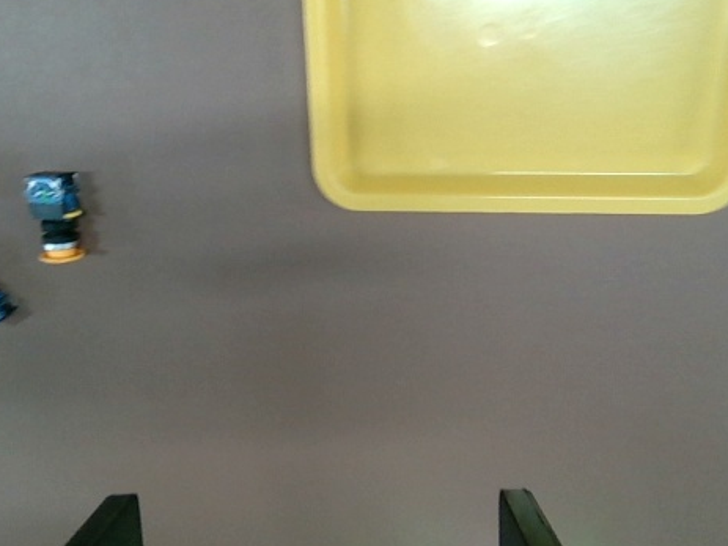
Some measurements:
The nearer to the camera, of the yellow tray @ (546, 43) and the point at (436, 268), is the yellow tray @ (546, 43).
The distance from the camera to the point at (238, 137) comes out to 20.3 in.
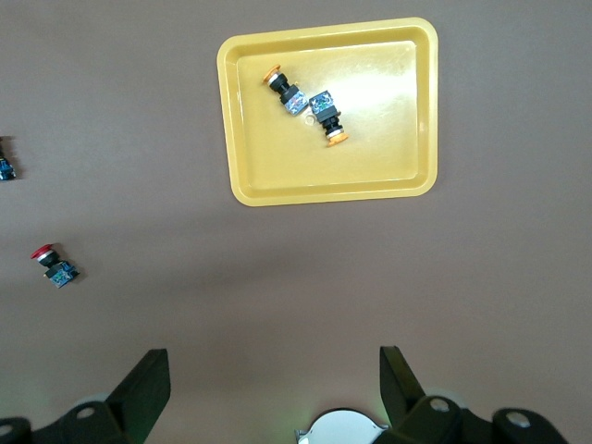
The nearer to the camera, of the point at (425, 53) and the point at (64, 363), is the point at (425, 53).
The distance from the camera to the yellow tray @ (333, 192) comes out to 23.1 in.
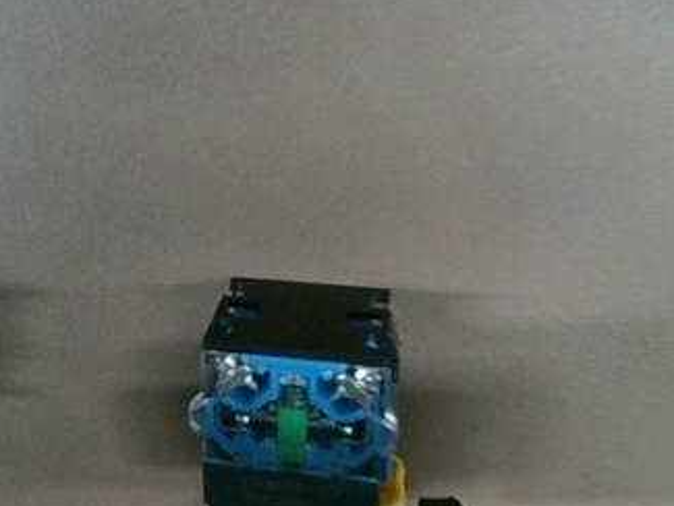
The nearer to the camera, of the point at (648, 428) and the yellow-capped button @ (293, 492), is the yellow-capped button @ (293, 492).
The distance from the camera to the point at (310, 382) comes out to 5.5 in.
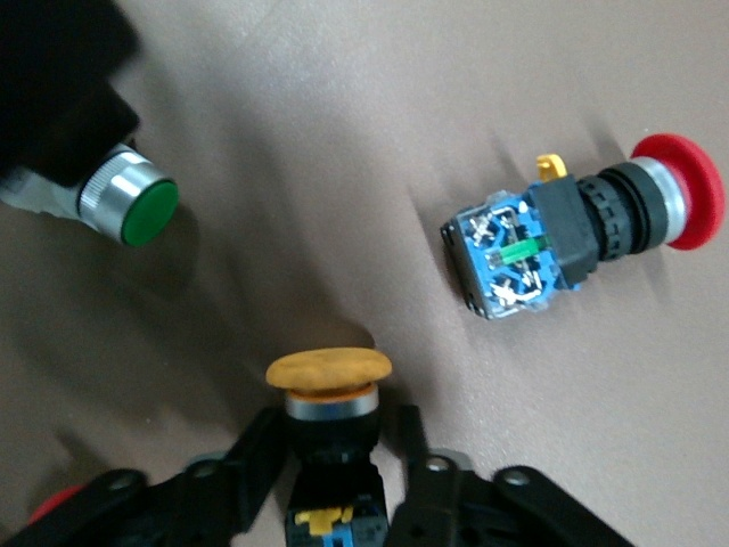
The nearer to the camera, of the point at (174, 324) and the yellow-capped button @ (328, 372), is the yellow-capped button @ (328, 372).
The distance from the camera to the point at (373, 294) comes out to 6.2 in.
